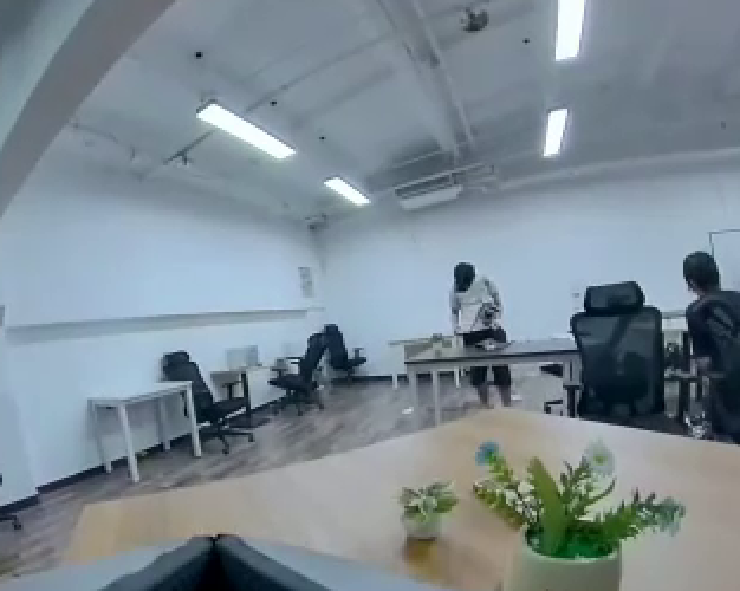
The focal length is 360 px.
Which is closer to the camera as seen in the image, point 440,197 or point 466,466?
point 466,466

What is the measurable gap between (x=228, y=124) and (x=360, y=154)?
110.45 inches

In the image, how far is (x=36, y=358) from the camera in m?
2.030

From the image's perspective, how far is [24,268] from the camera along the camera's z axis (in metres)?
2.041

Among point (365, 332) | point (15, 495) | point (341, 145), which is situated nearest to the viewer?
point (15, 495)

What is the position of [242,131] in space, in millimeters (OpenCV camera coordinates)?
(-974, -1429, 2855)

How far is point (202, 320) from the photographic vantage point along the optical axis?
156.85 inches

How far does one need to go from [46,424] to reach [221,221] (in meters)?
3.388

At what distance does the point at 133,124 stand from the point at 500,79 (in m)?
4.025

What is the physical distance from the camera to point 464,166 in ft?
18.115

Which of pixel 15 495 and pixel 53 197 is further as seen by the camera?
pixel 53 197

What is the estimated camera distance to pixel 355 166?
557.7 centimetres

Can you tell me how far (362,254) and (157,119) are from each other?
4118mm

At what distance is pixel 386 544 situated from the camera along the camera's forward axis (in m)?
0.447

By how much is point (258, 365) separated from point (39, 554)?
10.559 ft

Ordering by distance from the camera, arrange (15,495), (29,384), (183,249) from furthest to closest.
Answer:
(183,249), (29,384), (15,495)

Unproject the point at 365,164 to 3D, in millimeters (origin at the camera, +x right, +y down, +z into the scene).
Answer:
(-1, -1972, 5585)

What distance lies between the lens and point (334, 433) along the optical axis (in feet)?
11.589

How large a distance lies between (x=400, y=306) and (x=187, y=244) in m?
3.647

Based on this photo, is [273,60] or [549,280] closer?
[273,60]

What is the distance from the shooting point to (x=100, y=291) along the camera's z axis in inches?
106.78

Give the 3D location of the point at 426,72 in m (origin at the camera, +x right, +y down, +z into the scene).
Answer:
(0.706, -2.280, 3.727)

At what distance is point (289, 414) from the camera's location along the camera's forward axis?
4383mm
